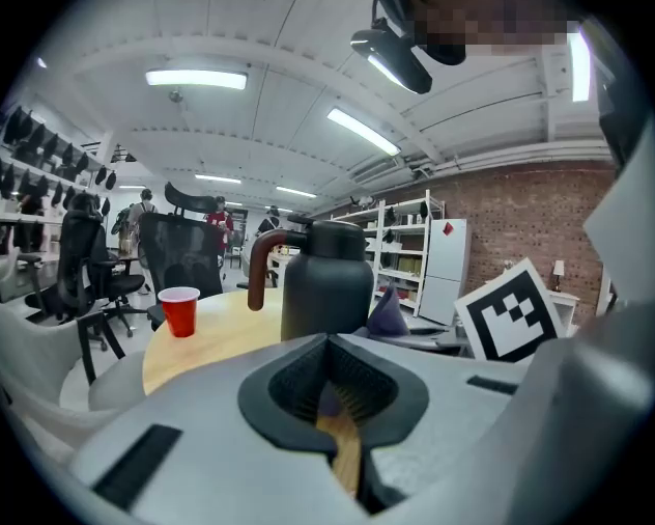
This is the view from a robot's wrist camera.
Which object, pixel <390, 323> or pixel <203, 165>, has more distance to the camera?
Answer:
Pixel <203, 165>
How far away does pixel <331, 136> sit from the point where this was shot? Report lengths in metres.
Answer:
Approx. 2.32 m
What's the z-distance of pixel <239, 219> from the camera? Report lengths in metres.
Answer:
Approx. 4.86 m
Find how much deeper pixel <438, 252> is than pixel <319, 271> in this image. Report lengths in metres.
Answer:
Approx. 1.84 m
